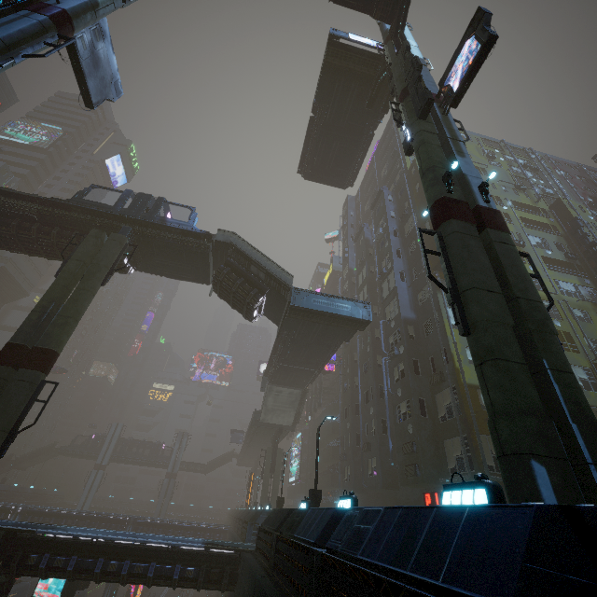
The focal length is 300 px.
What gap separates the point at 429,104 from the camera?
12.0 meters

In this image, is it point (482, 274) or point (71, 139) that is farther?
point (71, 139)

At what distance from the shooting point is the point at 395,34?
18484mm

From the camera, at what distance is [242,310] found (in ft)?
74.2

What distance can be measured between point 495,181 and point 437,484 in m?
35.3

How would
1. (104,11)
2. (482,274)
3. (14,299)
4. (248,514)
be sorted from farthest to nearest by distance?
(14,299) → (248,514) → (104,11) → (482,274)

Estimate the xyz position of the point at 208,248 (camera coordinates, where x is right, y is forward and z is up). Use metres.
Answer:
(-6.72, 22.30, 3.73)

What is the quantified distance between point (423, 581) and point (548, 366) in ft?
17.1

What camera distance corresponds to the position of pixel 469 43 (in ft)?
39.8

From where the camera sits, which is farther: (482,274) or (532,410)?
(482,274)

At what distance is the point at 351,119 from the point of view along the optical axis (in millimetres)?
25141

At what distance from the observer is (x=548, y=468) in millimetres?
4961

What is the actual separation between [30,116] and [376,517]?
104914 millimetres

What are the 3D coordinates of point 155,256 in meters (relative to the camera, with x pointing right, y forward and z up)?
(-11.16, 23.27, 3.24)

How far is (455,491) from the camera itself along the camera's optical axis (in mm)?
5160

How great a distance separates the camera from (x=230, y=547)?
17.5m

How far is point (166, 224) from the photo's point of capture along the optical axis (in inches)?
878

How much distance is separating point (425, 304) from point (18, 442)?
346 feet

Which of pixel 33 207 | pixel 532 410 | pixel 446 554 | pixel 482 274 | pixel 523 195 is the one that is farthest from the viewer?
pixel 523 195

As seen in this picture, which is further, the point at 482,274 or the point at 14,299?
the point at 14,299

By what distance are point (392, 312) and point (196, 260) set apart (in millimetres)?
17437

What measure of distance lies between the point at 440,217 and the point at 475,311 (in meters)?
3.40

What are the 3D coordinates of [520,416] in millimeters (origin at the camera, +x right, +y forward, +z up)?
(4035, 5414, -2140)
